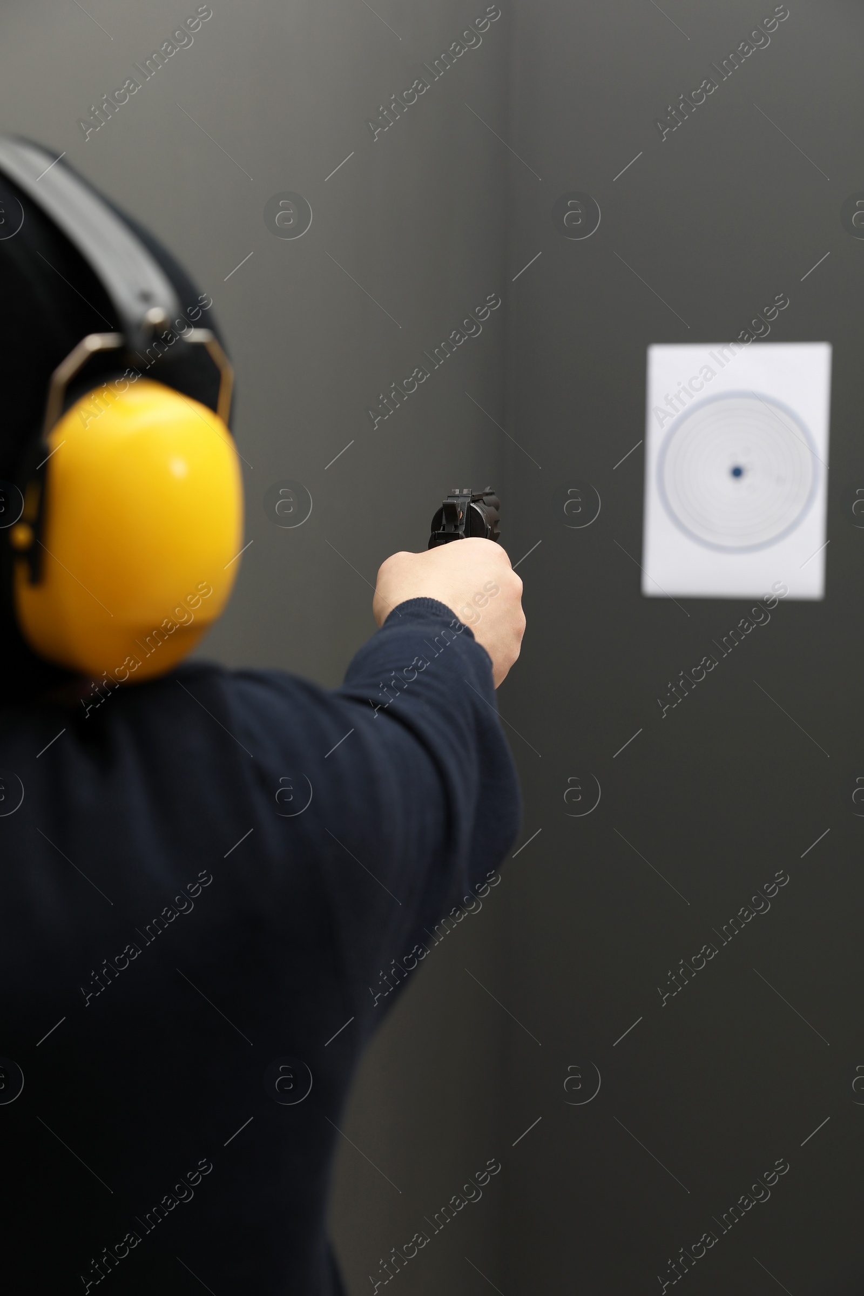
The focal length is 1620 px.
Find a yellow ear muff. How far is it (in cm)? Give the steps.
Position in the image: (131, 534)
Endpoints: (95, 677), (164, 386)
Span in pixels = sqrt((164 - 95)^2 + (677 - 386)^2) = 299 px
Real span ≈ 13.2 cm
Distance = focal length * real span / span in pixels = 1620 * 13.2 / 299 = 71.5 cm
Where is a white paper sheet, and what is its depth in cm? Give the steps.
Position in the image: (736, 470)
Endpoints: (726, 596), (751, 342)
Span in pixels = sqrt((751 - 726)^2 + (596 - 342)^2) = 255 px
Real span ≈ 27.1 cm
Distance = focal length * real span / span in pixels = 1620 * 27.1 / 255 = 172.2 cm
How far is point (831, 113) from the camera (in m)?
1.641
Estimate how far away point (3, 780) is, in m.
0.707
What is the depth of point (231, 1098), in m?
0.744
